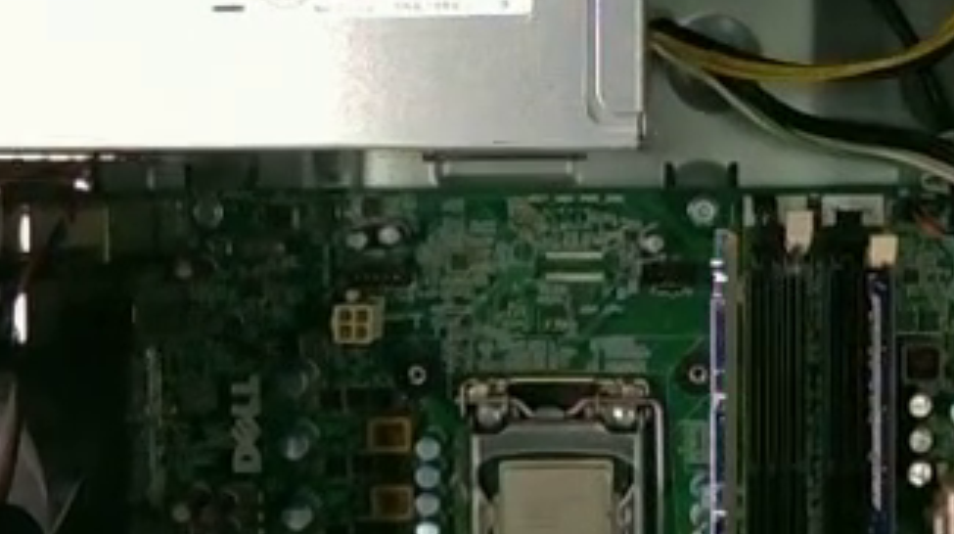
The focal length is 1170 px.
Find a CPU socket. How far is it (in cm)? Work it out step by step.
Location: (556, 444)
Opposite edges: (474, 503), (647, 503)
Size in the image = 647 - 474 = 173 px
Real size ≈ 4.5 cm
Distance = focal length * real size / size in the image = 1170 * 4.5 / 173 = 30.4 cm
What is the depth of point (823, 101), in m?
0.313
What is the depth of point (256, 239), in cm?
31.0
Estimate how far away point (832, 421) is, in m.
0.303
